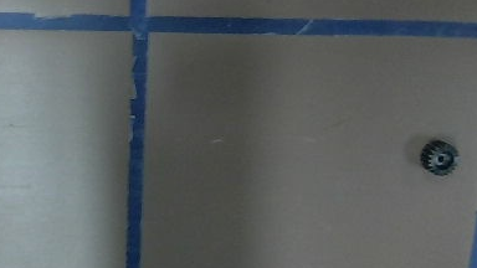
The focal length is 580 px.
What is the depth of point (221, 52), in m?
0.360
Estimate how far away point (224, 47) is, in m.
0.359
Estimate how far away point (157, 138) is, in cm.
37.0
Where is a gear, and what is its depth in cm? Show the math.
Position in the image: (439, 154)
Edge pixels: (422, 149), (456, 166)
Apparent span = √((456 - 422)² + (166 - 149)²) = 38 px
True span ≈ 2.5 cm
Distance from the camera = focal length × true span / apparent span = 580 × 2.5 / 38 = 38.2 cm
